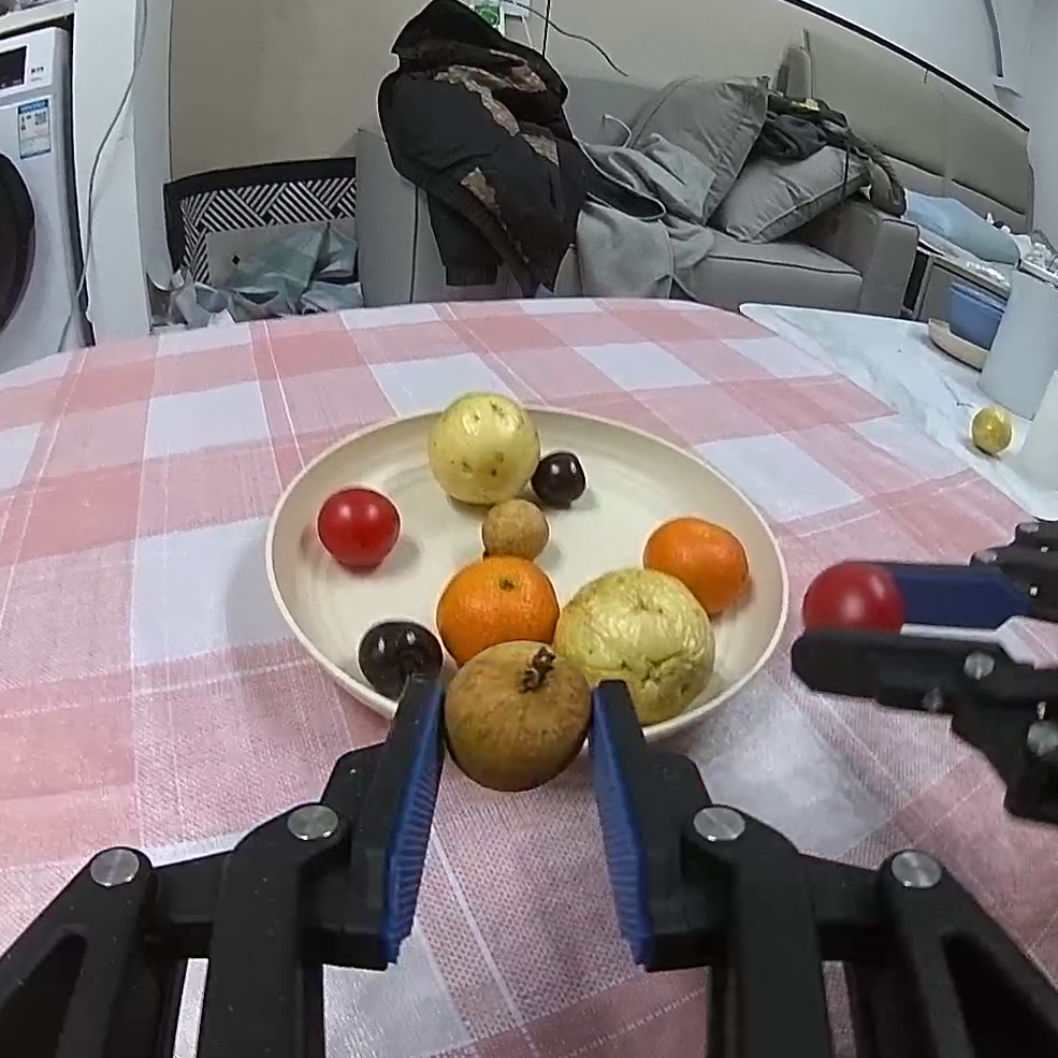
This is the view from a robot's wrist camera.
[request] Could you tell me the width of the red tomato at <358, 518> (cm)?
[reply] 3.1 centimeters
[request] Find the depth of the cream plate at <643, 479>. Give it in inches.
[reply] 12.3 inches
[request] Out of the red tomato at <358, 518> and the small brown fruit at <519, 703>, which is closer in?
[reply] The small brown fruit
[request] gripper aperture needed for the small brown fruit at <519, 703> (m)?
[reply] 0.025 meters
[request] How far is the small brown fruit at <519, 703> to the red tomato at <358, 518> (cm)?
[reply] 15.0 centimeters
